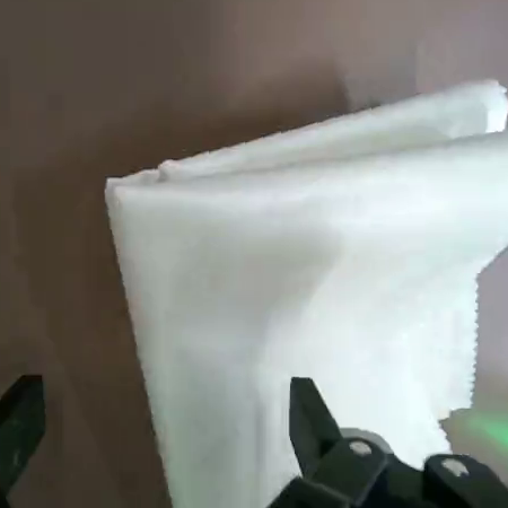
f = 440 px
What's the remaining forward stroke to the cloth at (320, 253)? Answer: About 11mm.
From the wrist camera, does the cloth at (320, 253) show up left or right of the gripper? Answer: Right.
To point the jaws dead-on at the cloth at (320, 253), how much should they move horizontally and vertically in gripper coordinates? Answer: Right by 55mm; up by 46mm.
